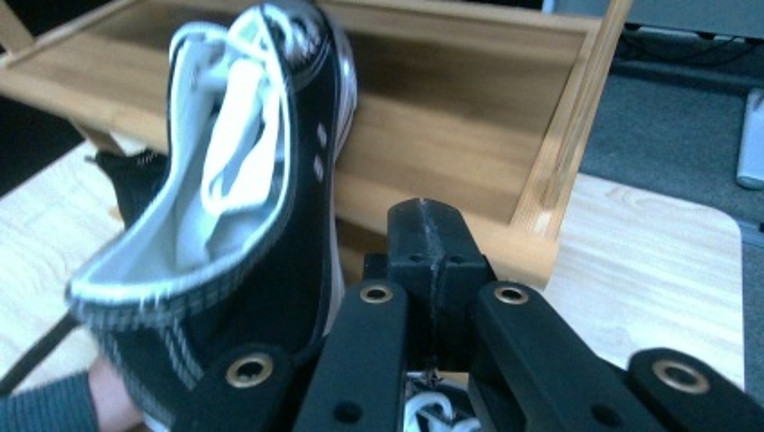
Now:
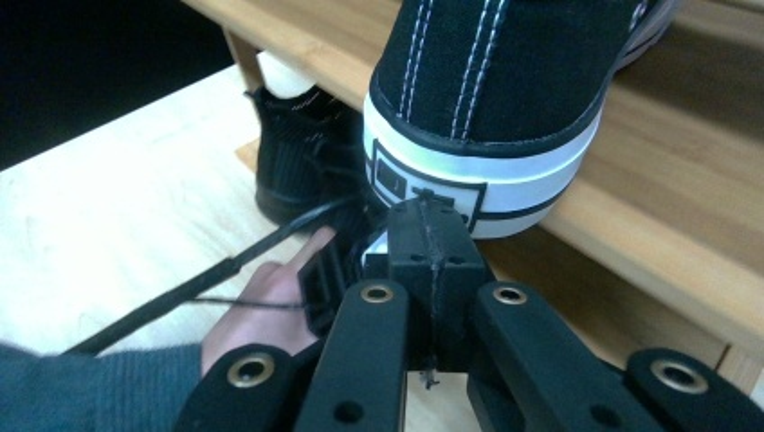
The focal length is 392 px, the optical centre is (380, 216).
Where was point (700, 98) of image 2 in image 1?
[388, 87]
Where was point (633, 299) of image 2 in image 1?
hidden
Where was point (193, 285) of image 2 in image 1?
[66, 321]
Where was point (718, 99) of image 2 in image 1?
[398, 86]
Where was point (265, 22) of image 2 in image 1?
[78, 100]
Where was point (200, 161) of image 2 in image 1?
[76, 229]
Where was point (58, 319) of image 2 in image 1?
out of view
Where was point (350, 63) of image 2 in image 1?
[146, 118]
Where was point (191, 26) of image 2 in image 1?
[38, 109]
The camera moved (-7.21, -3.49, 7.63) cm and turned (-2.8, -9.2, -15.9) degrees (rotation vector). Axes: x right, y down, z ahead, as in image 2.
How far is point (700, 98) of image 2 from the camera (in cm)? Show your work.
Match in image 1: (388, 87)
Lens distortion: small
Without the rotation = (388, 87) rotated by (2.8, 9.2, 15.9) degrees = (491, 79)
Disparity in x = 491 - 700 = -209 px
Pixels from centre = 491 - 380 = 111 px
Depth = (focal length · move right - pixels from centre · move ahead) / disparity = (392 · (-7.21) - 111 · 7.63) / (-209) = (-2826.32 - 846.93) / (-209) = -3673.25 / (-209) = 17.6 cm
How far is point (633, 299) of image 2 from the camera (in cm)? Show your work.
Match in image 1: hidden, so can't triangulate
Depth ≈ 30.5 cm
